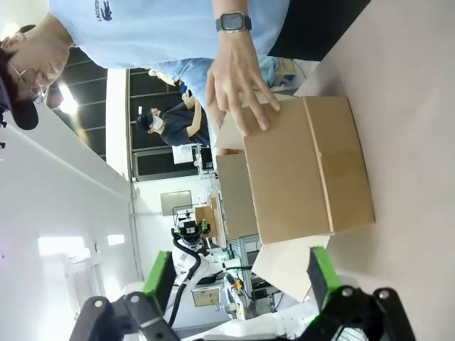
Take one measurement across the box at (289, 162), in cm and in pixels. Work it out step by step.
Real size ≈ 22.0 cm
Edge pixels: (280, 111), (304, 237)
Size in pixels = sqrt((304 - 280)^2 + (237 - 111)^2) = 128 px
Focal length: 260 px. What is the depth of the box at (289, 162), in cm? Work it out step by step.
Depth = focal length * real size / size in pixels = 260 * 22.0 / 128 = 44.7 cm
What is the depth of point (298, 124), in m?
0.438
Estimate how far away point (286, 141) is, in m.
0.433
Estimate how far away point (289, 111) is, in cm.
44.0
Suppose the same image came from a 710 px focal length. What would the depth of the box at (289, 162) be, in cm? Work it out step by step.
Depth = focal length * real size / size in pixels = 710 * 22.0 / 128 = 122.0 cm
